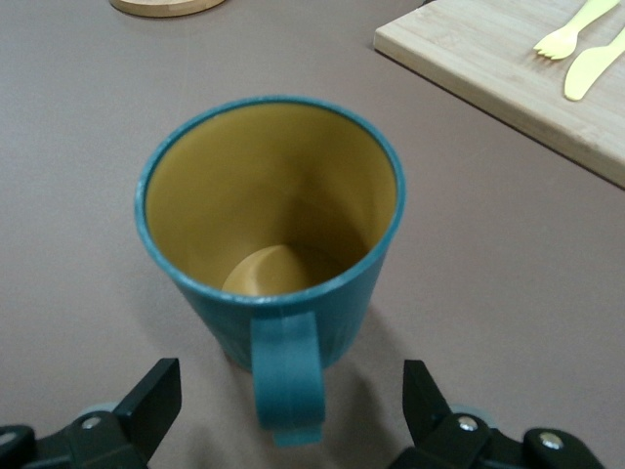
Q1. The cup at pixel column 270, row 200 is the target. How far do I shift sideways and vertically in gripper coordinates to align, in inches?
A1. 0.5 inches left, then 3.1 inches up

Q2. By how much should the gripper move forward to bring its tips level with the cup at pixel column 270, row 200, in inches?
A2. 1.0 inches

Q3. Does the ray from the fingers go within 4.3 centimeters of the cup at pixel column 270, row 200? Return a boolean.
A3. false

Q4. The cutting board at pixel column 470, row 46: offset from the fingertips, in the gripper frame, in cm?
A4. 13.7 centimeters right, then 20.7 centimeters up, then 16.4 centimeters forward

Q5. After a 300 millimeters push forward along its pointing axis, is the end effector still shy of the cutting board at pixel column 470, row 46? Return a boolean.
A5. false

